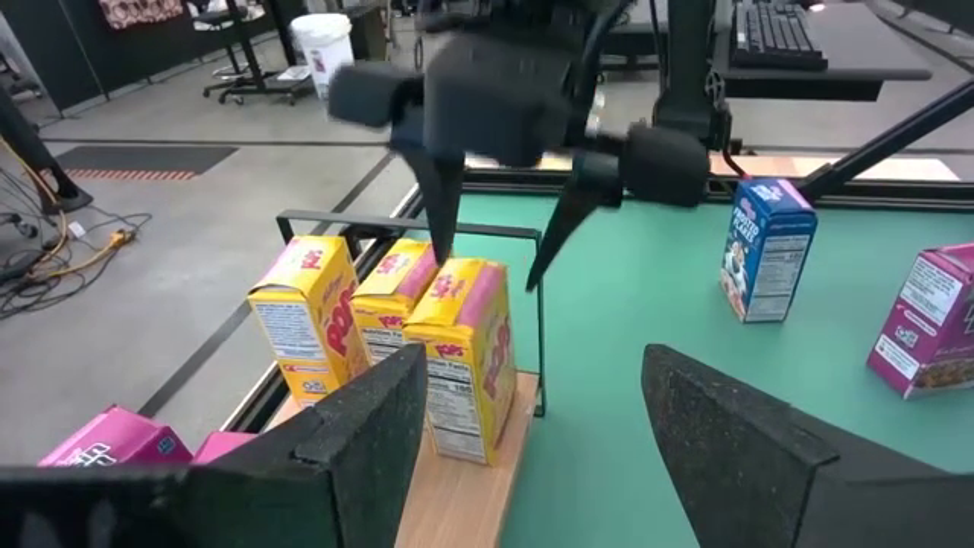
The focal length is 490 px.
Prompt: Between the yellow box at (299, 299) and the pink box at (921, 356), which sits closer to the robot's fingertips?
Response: the yellow box

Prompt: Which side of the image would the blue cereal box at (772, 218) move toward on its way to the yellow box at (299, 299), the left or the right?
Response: left

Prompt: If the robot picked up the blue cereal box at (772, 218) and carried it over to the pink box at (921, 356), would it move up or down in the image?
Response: down

